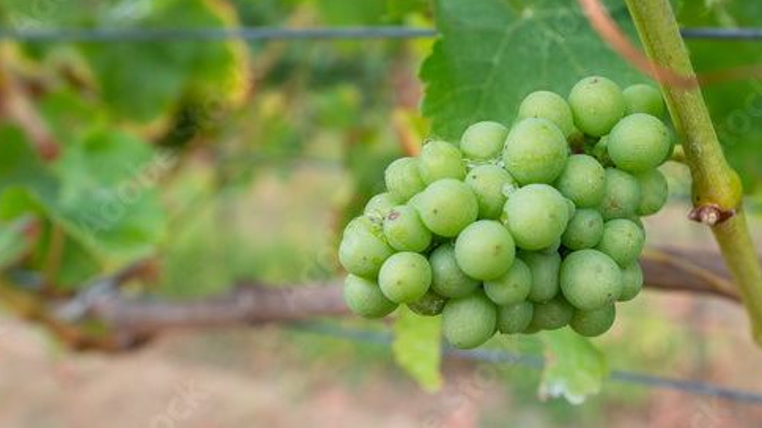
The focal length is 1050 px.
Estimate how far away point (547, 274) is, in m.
0.264
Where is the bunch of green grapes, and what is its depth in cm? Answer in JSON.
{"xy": [517, 219], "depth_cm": 25.0}
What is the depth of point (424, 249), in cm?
26.2
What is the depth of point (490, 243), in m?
0.247
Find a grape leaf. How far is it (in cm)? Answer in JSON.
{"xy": [517, 29], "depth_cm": 35.1}
